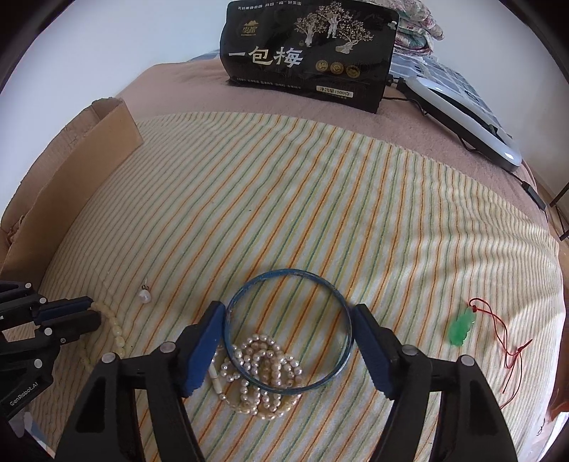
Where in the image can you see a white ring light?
[462,117]

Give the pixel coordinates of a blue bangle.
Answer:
(284, 274)

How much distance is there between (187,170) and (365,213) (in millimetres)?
152

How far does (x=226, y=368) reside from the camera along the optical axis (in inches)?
4.09

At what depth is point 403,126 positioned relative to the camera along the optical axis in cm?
21.1

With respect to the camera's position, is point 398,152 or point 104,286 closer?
point 104,286

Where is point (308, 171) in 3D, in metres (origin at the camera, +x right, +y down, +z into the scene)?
(0.018, -0.060, 0.165)

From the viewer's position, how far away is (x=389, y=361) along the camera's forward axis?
66 mm

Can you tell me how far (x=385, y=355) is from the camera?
0.069 m

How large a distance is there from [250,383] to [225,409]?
0.075ft

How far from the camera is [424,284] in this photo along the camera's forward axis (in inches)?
4.78

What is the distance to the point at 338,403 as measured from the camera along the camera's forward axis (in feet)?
0.310

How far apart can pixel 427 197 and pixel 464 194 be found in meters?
0.057

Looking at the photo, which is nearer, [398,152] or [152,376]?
[152,376]

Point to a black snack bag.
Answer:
(305, 57)

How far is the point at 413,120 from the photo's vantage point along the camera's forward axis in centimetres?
22.1

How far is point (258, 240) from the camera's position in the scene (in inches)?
5.45

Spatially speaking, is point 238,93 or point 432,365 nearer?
point 432,365

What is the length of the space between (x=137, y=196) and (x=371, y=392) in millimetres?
231

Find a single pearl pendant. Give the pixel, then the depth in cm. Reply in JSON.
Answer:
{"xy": [143, 295], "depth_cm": 11.8}

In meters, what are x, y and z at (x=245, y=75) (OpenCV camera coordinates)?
(-0.058, -0.250, 0.243)

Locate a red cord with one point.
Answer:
(503, 339)
